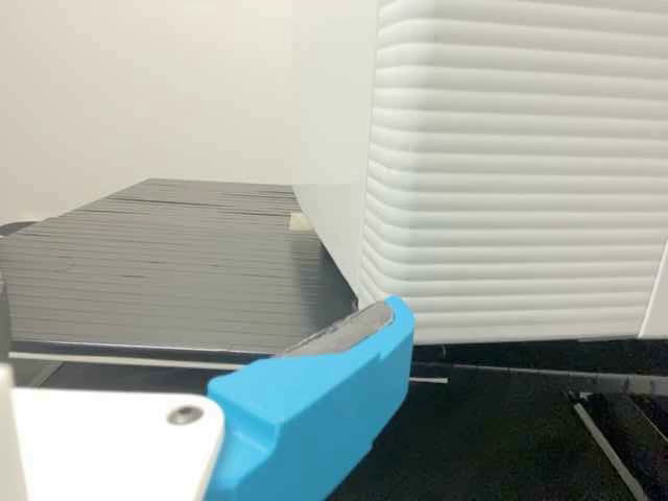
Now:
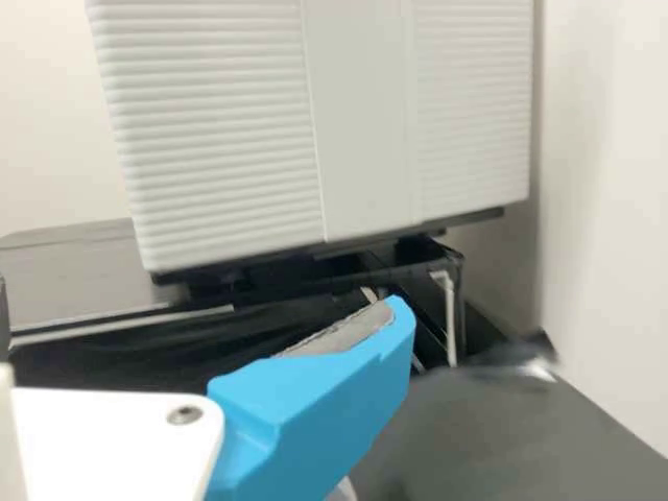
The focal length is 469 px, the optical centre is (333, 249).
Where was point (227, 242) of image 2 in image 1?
[503, 319]
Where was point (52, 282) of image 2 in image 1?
[203, 269]
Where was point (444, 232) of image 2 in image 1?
out of view
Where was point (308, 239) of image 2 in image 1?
[616, 332]
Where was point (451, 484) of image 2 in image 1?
out of view
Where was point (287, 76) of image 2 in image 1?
out of view
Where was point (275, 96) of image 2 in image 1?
[651, 109]
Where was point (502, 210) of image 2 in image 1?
out of view
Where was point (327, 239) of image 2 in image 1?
[641, 336]
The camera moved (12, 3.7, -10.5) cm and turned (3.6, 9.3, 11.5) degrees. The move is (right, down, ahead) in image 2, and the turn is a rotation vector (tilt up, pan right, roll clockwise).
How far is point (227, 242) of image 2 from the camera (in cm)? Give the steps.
Same point in image 1: (503, 319)
Lens distortion: small
Without the rotation = (503, 319) rotated by (-3.6, -9.3, -11.5) degrees = (435, 319)
Disparity in x = 435 - 227 = 208 px
Pixels from centre = 435 - 333 = 102 px
Depth = (focal length · move right - pixels from centre · move ahead) / disparity = (469 · 12 - 102 · (-10.5)) / 208 = (5628 - (-1071)) / 208 = 6699 / 208 = 32.2 cm
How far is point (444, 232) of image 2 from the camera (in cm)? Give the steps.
Same point in image 1: out of view, so can't triangulate
Depth by eye ≈ 49.4 cm
